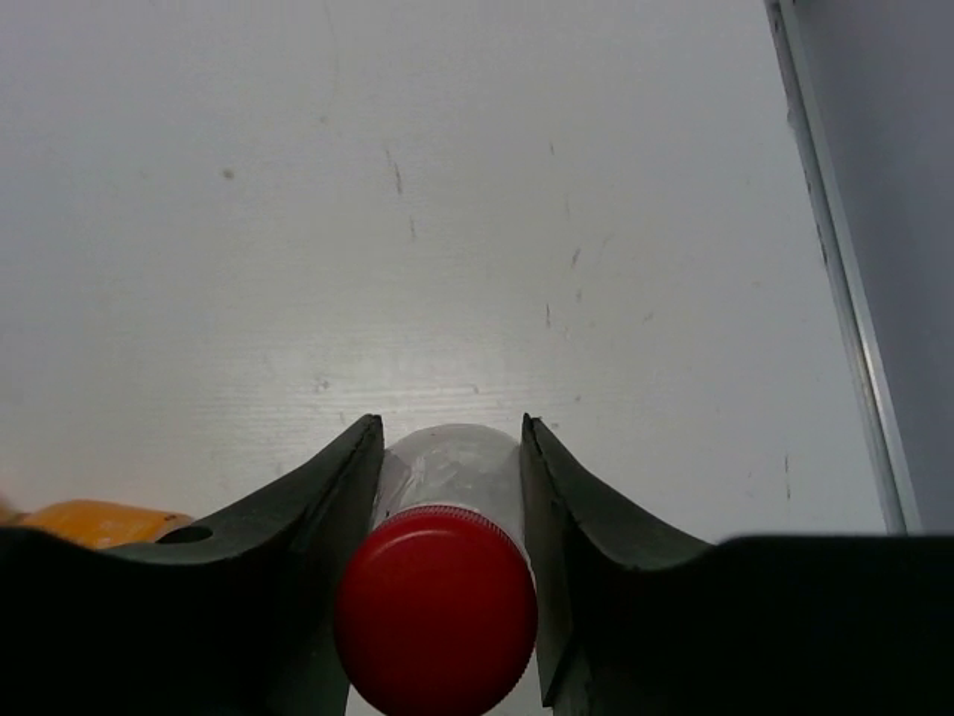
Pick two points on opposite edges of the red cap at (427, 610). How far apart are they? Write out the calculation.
Real size ≈ 2.9 cm
Edge pixels: (336, 610), (535, 610)
Size in the image = 535 − 336 = 199 px
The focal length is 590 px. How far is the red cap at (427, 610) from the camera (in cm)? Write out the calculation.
Distance from the camera = focal length × real size ÷ size in the image = 590 × 2.9 ÷ 199 = 8.6 cm
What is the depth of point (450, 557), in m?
0.08
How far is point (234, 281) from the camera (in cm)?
36.6
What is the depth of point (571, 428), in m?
0.35
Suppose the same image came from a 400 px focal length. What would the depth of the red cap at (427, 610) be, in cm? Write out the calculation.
Distance from the camera = focal length × real size ÷ size in the image = 400 × 2.9 ÷ 199 = 5.8 cm
